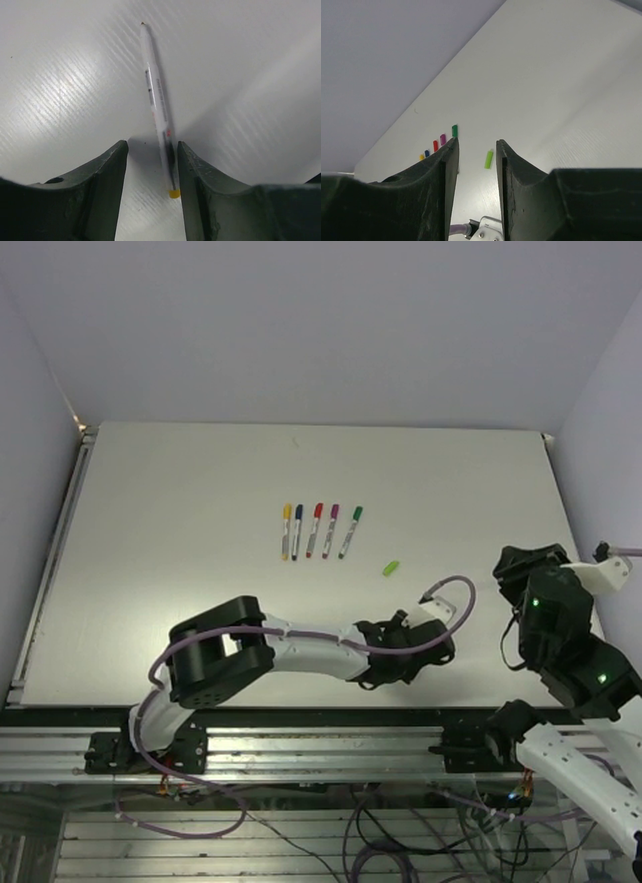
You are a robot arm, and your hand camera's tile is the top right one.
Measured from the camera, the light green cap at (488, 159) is 18.2 in away.
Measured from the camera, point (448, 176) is 4.2 in away.
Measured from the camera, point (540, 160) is 15.5 in away.
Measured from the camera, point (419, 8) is 21.4 in away.
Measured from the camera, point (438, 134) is 24.2 in away.
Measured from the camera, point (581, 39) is 16.6 in away.
